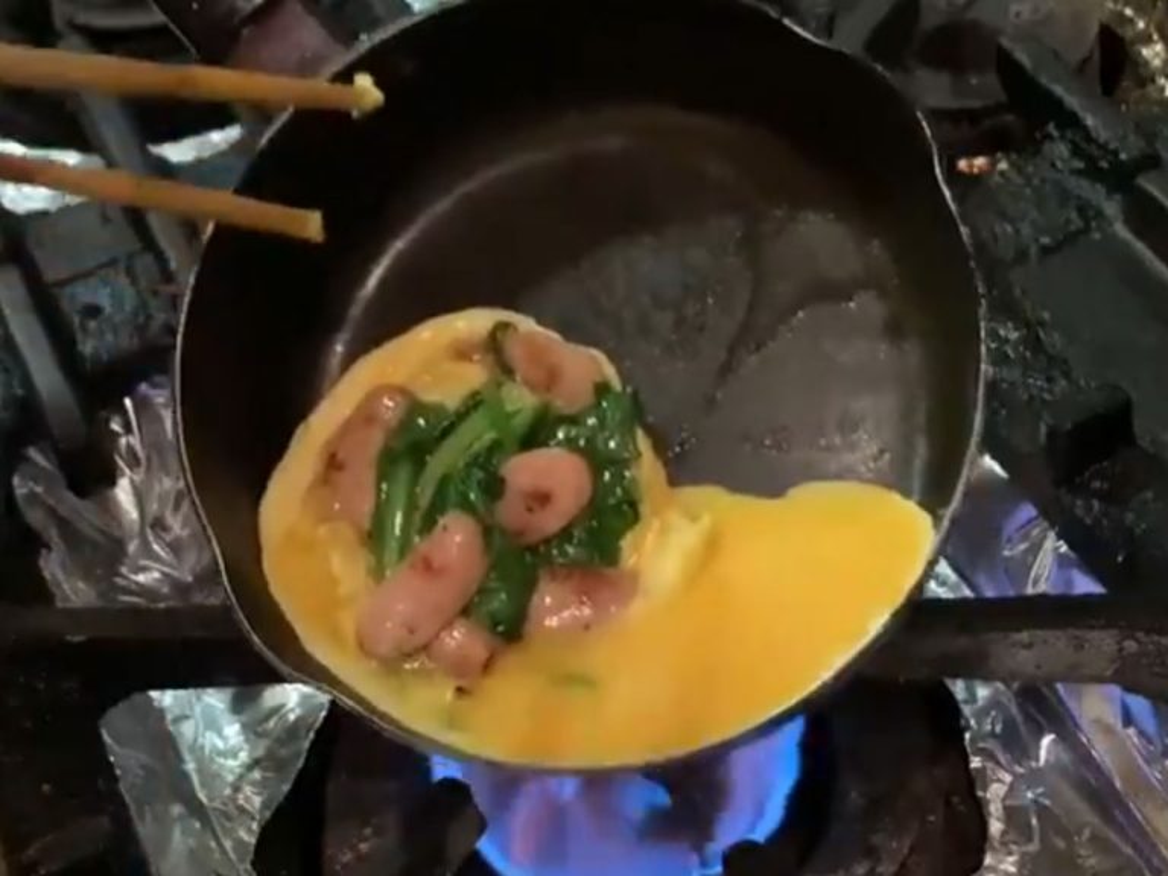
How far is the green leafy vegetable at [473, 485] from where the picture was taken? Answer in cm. 70.8 cm.
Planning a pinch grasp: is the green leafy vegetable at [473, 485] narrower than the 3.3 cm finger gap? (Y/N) N
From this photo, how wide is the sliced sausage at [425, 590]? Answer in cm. I'd say 1.8 cm.
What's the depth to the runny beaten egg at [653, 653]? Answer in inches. Approximately 27.4 in.
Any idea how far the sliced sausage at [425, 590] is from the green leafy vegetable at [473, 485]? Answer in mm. It's about 33 mm.
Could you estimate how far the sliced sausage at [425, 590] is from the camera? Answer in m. Approximately 0.690 m.
